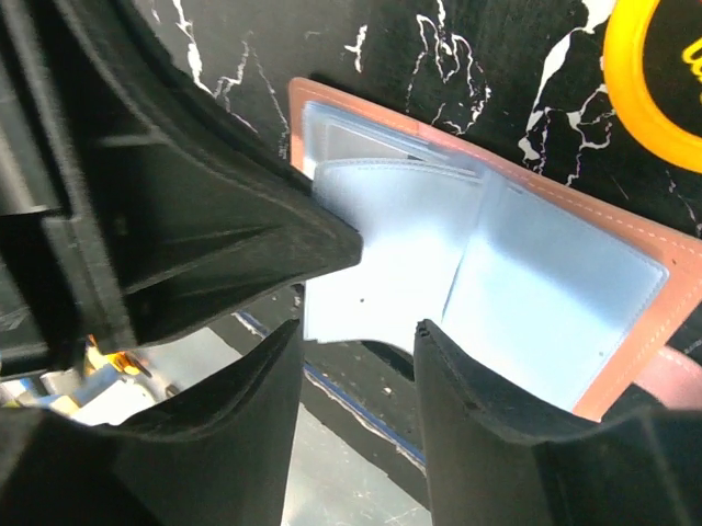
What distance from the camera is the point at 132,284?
0.395 feet

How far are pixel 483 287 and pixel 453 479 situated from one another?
106mm

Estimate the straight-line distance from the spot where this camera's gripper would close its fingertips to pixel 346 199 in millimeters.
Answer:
48

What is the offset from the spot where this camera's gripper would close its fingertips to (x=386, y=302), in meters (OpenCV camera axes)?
(0.013, -0.004, 0.044)

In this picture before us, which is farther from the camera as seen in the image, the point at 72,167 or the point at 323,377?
the point at 323,377

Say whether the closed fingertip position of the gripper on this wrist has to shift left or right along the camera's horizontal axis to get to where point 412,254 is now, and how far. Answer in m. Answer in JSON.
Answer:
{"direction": "right", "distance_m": 0.021}

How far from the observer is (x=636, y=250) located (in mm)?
136

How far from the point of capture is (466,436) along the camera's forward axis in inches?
2.73

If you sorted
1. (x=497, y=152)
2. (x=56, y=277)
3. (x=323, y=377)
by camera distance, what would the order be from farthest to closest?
(x=323, y=377) → (x=497, y=152) → (x=56, y=277)

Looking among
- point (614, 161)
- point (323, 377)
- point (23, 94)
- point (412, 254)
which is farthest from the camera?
point (323, 377)

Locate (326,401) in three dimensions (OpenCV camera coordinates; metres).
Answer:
(-0.017, 0.099, 0.339)

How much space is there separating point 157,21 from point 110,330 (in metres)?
0.17

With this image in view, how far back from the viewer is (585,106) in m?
0.13

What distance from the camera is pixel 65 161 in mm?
91

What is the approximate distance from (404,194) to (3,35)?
0.12m

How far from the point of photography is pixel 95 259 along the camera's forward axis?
4.23 inches

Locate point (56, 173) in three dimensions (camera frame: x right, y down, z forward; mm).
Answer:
(-57, -17, 94)

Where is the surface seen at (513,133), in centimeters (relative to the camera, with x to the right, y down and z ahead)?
(5.1, -4.1, 14.8)

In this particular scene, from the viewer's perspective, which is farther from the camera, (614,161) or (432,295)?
(432,295)

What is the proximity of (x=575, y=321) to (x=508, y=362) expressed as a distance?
37 mm

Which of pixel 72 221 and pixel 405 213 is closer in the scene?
pixel 72 221

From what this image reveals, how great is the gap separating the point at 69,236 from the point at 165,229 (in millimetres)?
27

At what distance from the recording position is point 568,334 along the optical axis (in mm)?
162

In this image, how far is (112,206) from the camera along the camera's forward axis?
4.51 inches

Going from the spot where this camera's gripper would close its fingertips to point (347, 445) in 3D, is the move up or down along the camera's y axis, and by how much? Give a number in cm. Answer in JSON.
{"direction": "down", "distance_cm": 11.9}

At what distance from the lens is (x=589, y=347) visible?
0.521 ft

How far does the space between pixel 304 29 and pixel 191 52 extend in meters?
0.08
